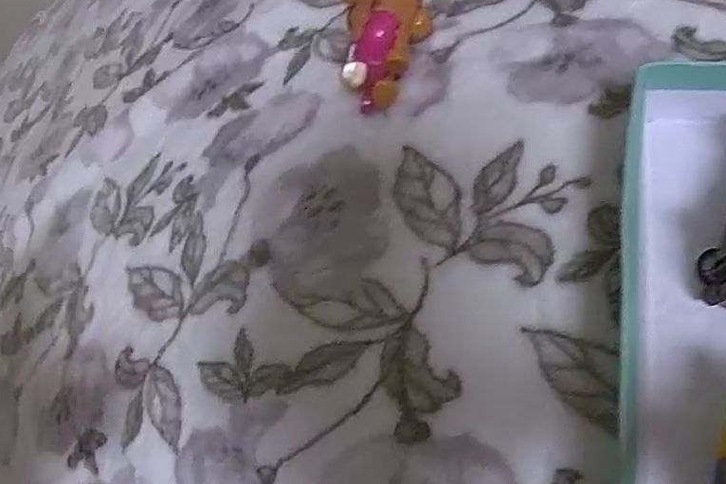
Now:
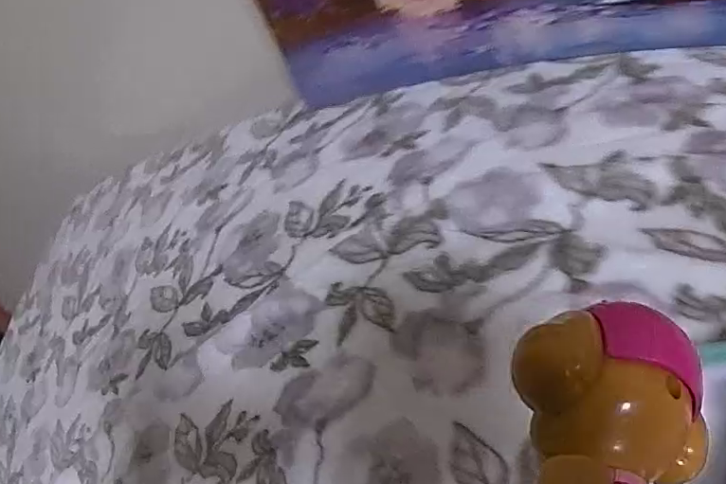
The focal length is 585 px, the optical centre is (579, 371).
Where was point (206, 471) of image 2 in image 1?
[120, 230]
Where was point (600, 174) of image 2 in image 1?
out of view
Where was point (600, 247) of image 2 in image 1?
out of view
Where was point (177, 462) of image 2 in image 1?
[92, 227]
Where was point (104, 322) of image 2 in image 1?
[44, 112]
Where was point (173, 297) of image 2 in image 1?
[117, 72]
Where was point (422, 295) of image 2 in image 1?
hidden
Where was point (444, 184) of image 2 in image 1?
out of view
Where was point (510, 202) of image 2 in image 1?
out of view
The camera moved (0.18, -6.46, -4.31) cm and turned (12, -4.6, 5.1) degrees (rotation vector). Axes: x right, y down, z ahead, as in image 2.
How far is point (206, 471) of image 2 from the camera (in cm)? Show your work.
Match in image 1: (120, 230)
Lens distortion: too large to triangulate
Depth ≈ 30.8 cm
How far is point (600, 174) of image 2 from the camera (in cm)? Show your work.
Match in image 1: out of view, so can't triangulate
Depth ≈ 33.3 cm
